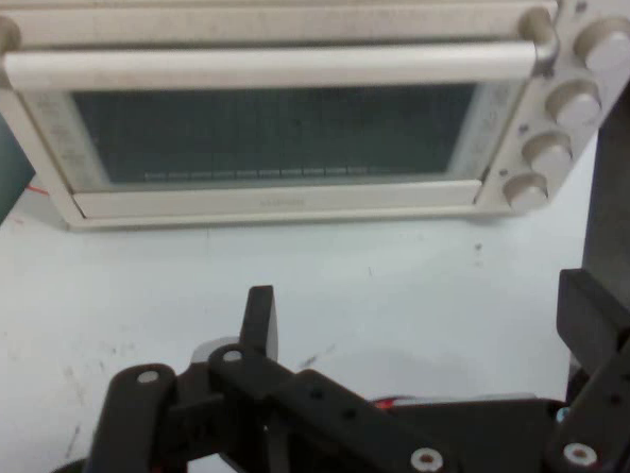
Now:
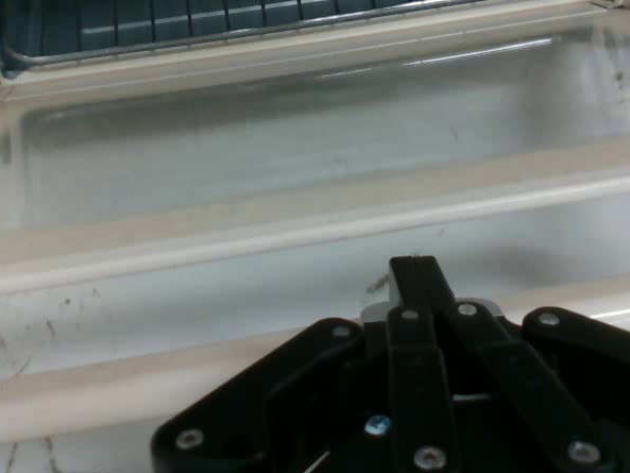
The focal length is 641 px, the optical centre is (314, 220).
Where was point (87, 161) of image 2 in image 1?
[143, 261]
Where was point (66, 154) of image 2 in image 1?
[130, 255]
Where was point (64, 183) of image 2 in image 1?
[126, 273]
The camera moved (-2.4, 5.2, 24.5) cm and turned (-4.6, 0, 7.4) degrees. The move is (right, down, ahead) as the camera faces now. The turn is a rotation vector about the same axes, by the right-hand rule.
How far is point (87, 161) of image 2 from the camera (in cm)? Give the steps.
In image 1: (143, 261)
Lens distortion: small
With the camera's turn undone = (143, 261) rotated by (4.6, 0, -7.4) degrees = (147, 231)
Parallax in y = 231 − 161 = 70 px
Pixels from centre = 231 − 220 = 11 px
Depth = (focal length × move down − pixels from centre × move ahead) ÷ parallax = (641 × 5.2 − 11 × 24.5) ÷ 70 = (3333.2 − 269.5) ÷ 70 = 3063.7 ÷ 70 = 43.8 cm
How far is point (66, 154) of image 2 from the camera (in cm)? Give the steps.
In image 1: (130, 255)
Lens distortion: small
With the camera's turn undone = (130, 255) rotated by (4.6, 0, -7.4) degrees = (133, 227)
Parallax in y = 227 − 154 = 73 px
Pixels from centre = 227 − 220 = 7 px
Depth = (focal length × move down − pixels from centre × move ahead) ÷ parallax = (641 × 5.2 − 7 × 24.5) ÷ 73 = (3333.2 − 171.5) ÷ 73 = 3161.7 ÷ 73 = 43.3 cm
